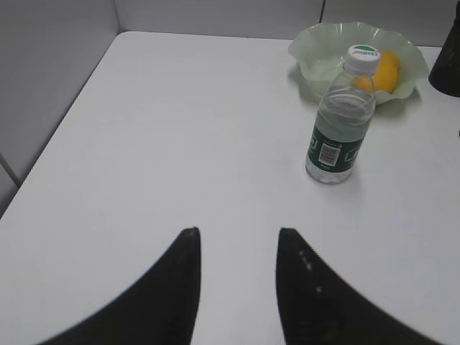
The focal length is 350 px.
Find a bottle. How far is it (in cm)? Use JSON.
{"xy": [347, 106], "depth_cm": 37.2}
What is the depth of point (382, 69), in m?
0.539
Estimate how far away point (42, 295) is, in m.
0.353
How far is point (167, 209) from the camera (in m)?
0.423
